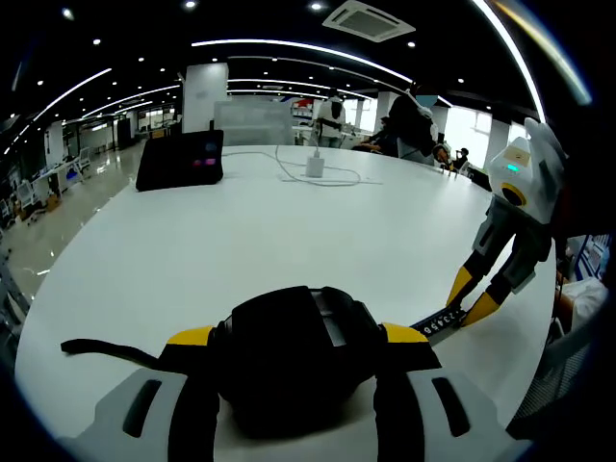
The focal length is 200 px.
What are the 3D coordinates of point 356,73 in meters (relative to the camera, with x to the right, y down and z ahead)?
(1.318, -4.048, 3.804)

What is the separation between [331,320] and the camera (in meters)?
0.07

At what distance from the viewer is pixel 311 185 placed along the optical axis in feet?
1.54

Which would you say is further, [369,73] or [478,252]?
[369,73]

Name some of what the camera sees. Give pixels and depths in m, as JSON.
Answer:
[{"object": "case", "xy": [297, 352], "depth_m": 0.066}]

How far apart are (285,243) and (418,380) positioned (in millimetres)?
223

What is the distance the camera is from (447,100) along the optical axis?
146.25 inches

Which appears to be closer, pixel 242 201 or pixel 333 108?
pixel 242 201

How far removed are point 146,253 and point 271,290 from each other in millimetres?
174

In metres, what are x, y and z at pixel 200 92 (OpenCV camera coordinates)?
(-2.267, -3.125, 3.246)

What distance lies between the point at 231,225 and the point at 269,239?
2.56 inches

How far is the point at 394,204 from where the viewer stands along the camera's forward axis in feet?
1.41

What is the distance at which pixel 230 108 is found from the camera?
2.989 ft

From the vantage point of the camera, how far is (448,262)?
0.848 feet

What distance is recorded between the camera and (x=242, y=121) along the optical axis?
969 mm

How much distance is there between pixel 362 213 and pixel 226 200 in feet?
0.83

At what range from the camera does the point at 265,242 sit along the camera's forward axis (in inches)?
10.15
